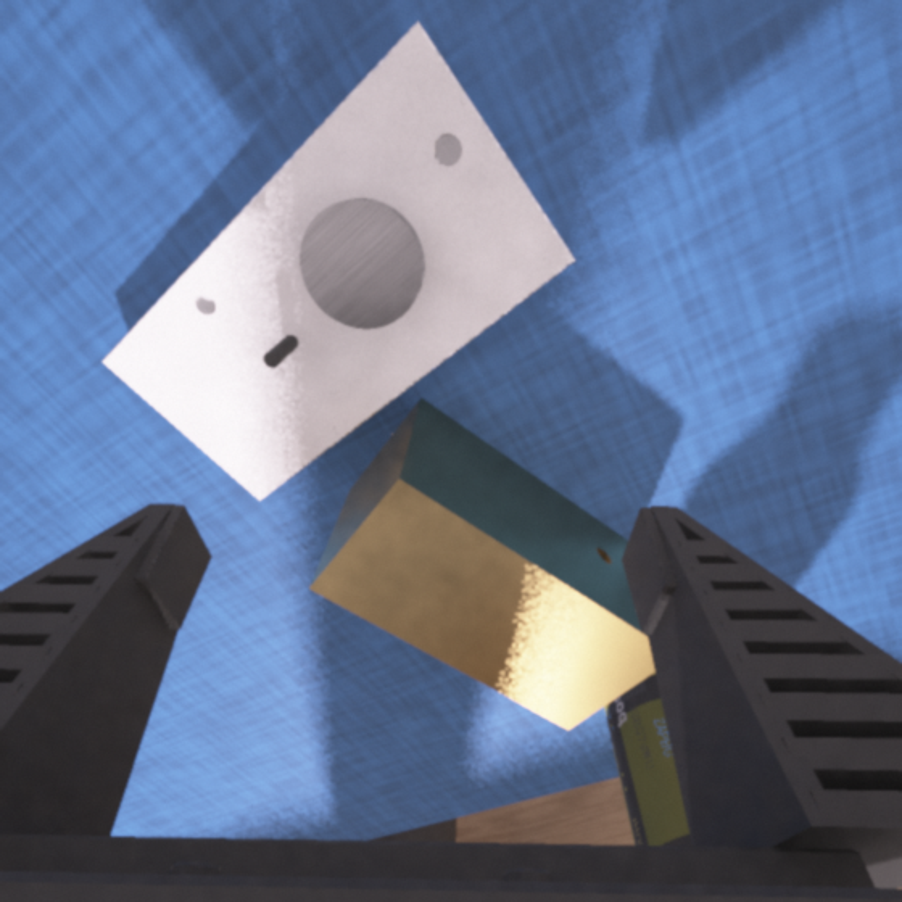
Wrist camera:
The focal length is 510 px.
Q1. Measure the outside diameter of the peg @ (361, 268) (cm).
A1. 3

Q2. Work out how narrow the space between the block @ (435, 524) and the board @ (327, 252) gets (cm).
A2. 1

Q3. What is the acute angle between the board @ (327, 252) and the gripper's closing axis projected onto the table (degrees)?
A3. 39

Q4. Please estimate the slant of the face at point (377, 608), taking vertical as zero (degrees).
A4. 90

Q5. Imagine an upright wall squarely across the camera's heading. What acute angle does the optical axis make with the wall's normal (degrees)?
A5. 61

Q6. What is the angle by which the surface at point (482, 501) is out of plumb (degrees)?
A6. 0

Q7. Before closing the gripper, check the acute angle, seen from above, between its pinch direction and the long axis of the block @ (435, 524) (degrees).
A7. 37

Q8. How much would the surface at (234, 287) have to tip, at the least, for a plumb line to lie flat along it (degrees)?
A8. 90

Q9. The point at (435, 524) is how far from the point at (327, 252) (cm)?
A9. 8

